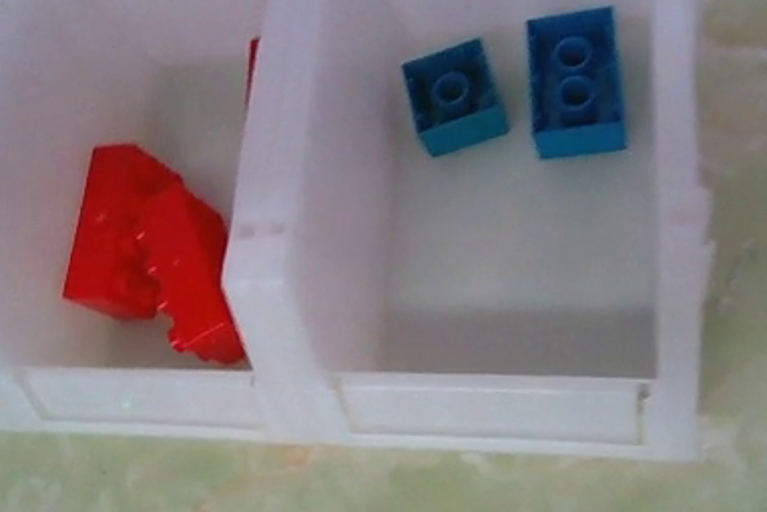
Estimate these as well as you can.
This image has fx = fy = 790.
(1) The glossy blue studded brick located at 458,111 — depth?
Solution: Depth: 28.6 cm.
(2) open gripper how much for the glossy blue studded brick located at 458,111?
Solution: I'd put it at 3.2 cm.
